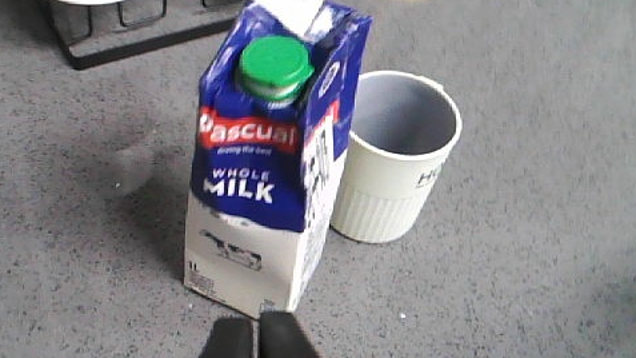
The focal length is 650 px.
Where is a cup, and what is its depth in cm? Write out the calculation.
Pixel: (407, 120)
Endpoints: (382, 242), (415, 76)
Span in pixels = sqrt((415 - 382)**2 + (242 - 76)**2) = 169 px
Real span ~ 11.5 cm
Distance from the camera = focal length * real span / span in pixels = 650 * 11.5 / 169 = 44.2 cm
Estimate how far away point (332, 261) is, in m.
0.45
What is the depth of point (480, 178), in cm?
50.3
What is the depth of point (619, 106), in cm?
57.0
